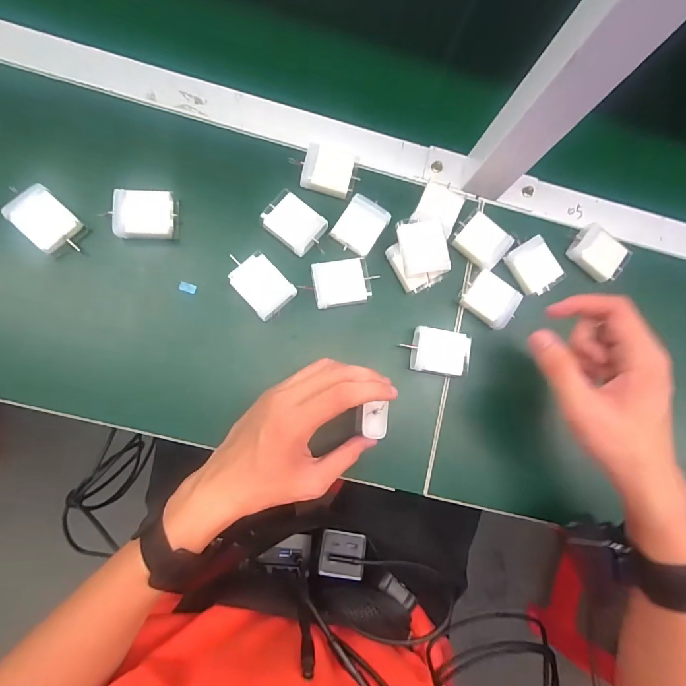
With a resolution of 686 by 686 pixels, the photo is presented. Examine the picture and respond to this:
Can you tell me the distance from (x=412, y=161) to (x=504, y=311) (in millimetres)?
178

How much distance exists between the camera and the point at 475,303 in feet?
1.22

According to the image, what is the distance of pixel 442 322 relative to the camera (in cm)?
38.1

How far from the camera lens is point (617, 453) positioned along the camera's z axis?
26.5cm

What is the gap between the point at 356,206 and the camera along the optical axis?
36.9 cm

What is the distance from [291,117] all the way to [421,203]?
15.1 centimetres

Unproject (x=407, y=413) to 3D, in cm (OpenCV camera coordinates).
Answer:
(6.2, 6.7, 37.0)

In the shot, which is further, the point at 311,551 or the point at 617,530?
the point at 311,551

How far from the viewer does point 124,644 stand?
30.7cm

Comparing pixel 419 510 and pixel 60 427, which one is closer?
pixel 419 510

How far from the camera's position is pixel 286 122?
379mm

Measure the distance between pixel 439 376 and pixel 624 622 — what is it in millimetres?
237

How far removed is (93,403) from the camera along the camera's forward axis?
333mm

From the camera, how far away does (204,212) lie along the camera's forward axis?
36.9cm

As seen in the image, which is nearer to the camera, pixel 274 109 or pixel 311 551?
pixel 274 109

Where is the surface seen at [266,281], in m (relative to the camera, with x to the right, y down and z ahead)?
(-0.069, -0.056, 0.352)

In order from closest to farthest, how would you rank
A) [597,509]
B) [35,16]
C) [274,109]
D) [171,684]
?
1. [171,684]
2. [597,509]
3. [274,109]
4. [35,16]

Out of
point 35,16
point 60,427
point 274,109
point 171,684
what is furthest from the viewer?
point 35,16

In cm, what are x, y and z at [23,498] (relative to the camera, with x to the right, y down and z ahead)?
(-85.8, 41.9, 104.6)

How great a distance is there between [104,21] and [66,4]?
94mm

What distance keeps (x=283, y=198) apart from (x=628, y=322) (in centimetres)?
29.5

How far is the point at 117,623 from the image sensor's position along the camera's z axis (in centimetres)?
29.0

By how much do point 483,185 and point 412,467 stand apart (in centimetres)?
28.0
